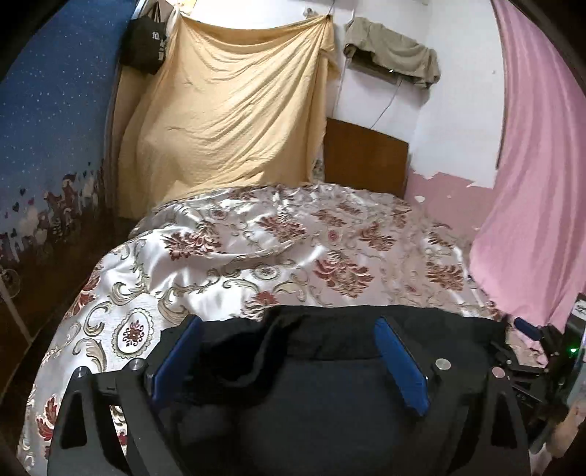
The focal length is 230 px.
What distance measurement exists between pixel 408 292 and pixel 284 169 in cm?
98.3

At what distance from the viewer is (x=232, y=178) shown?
38.61 inches

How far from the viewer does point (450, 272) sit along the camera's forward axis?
2.027ft

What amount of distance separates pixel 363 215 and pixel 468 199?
0.693 metres

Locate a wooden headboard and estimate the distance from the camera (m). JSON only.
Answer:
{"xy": [366, 161], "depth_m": 1.503}

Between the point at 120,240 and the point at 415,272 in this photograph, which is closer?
the point at 415,272

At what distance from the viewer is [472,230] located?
3.031ft

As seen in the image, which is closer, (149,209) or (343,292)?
(343,292)

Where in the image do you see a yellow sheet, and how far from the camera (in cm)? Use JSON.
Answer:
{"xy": [227, 121], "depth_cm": 102.1}

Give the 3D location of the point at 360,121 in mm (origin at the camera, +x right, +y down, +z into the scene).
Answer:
(545, -1020, 1452)

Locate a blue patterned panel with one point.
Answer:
(48, 147)

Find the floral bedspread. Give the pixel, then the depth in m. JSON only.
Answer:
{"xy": [256, 249], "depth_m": 0.517}

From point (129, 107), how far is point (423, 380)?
4.742 feet

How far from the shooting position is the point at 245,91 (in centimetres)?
106.0

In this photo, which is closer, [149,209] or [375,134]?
[149,209]

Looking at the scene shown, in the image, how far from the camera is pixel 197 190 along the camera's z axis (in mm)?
884

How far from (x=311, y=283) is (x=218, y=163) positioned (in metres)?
0.833

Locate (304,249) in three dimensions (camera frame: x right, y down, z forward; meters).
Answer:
(0.038, -0.012, 0.579)

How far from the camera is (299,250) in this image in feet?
1.861

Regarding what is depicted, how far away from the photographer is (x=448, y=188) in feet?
3.744

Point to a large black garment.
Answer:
(330, 366)

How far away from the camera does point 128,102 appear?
0.772m
